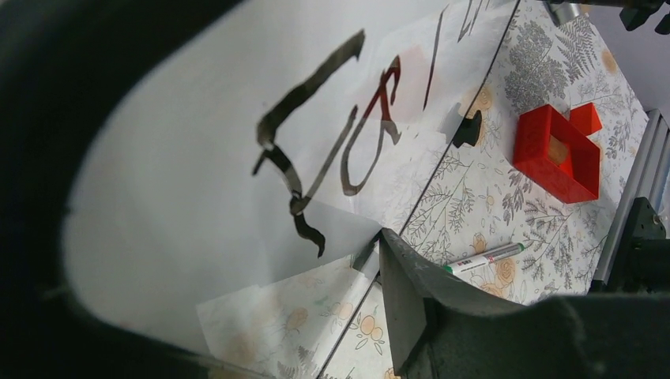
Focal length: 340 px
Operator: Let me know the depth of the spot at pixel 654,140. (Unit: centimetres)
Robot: around 53.7 centimetres
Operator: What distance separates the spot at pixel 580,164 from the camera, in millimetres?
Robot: around 373 millimetres
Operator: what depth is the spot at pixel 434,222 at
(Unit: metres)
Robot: around 0.282 metres
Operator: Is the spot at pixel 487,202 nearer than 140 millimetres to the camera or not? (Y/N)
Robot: N
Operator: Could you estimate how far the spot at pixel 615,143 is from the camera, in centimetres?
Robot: around 47.2 centimetres
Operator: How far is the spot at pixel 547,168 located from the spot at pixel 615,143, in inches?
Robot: around 9.2 inches
